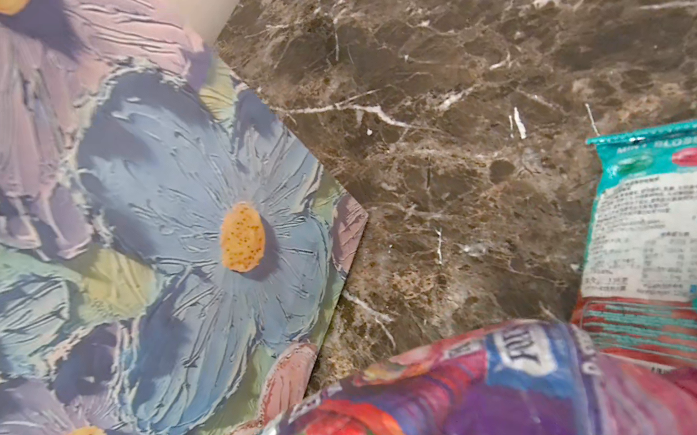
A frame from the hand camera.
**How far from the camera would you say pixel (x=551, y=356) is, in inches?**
4.2 in or so.

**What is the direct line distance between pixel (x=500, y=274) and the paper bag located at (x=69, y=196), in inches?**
It's about 9.5 in.

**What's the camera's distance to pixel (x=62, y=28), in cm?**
The camera is 14.7 cm from pixel (x=62, y=28).

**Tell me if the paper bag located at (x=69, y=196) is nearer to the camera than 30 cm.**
Yes.

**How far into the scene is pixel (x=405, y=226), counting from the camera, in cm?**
It's about 32.6 cm away.

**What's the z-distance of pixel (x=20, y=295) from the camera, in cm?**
The depth is 13.4 cm.

